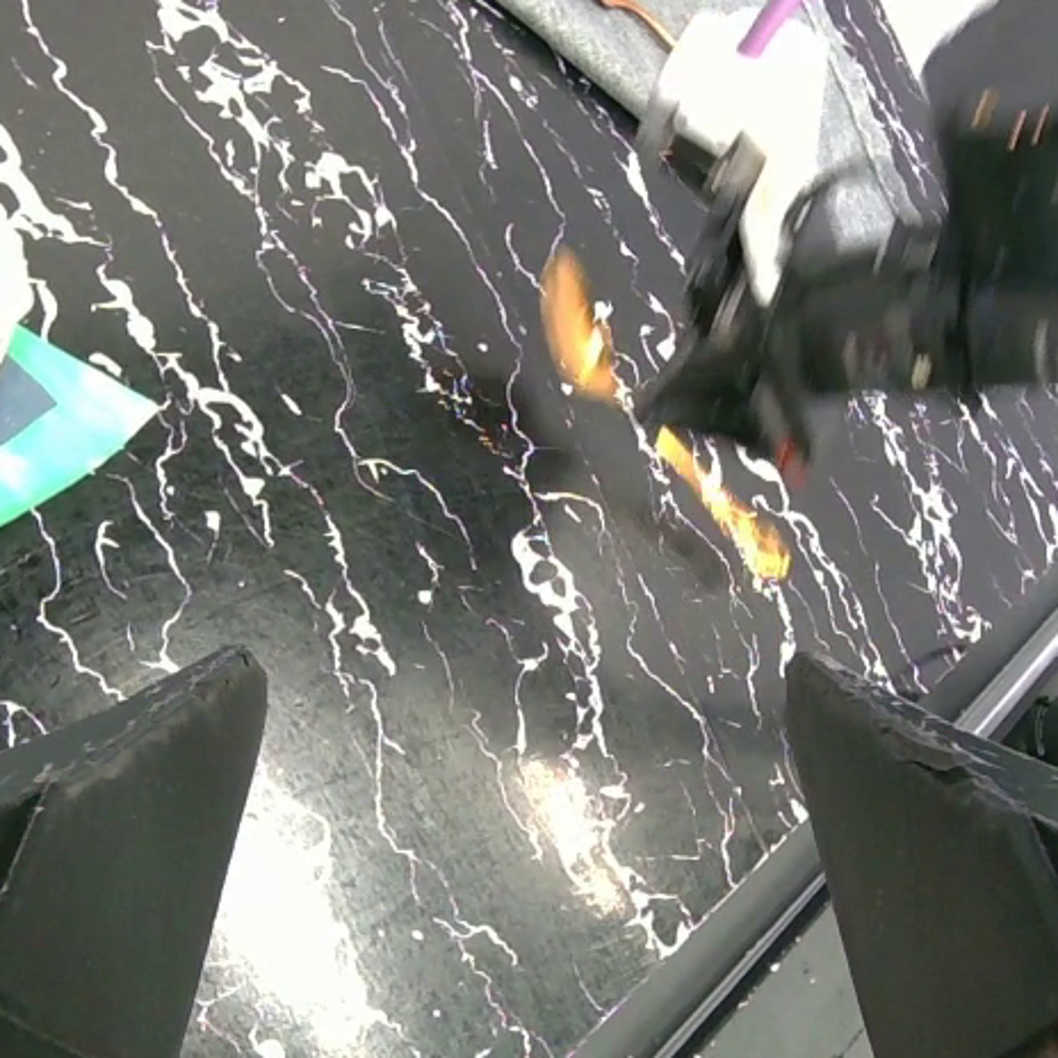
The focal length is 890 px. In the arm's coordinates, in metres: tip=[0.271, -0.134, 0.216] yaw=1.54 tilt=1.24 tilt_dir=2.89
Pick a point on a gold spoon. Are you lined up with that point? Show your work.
Gold spoon: at (575, 340)
Going straight down, the gripper lands at: (217, 756)
Gap right in the image: about 0.139 m
Gap up in the image: about 0.202 m
Image right, in the arm's axes = (cos(yaw), sin(yaw)) = (cos(1.54), sin(1.54)) = (0.031, 1.000)
Image up, in the arm's axes = (-sin(yaw), cos(yaw)) = (-1.000, 0.031)
Move = gap right * image right + gap up * image up = 0.139 * (0.031, 1.000) + 0.202 * (-1.000, 0.031) = (-0.198, 0.145) m
New position = tip + move = (0.271, -0.134) + (-0.198, 0.145) = (0.073, 0.011) m
Distance to move = sqrt((-0.198)^2 + 0.145^2) = 0.245 m
Lined up (within 0.02 m)? 0.245 >= 0.02, so no
